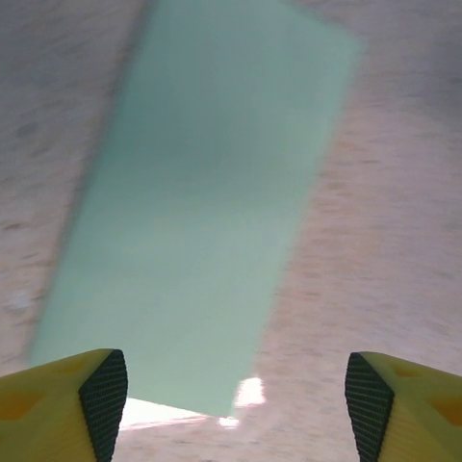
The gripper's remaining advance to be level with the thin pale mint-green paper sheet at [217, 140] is 4.5 inches.
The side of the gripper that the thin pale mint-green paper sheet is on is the left.
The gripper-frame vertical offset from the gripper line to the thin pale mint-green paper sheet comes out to 1.2 inches up.
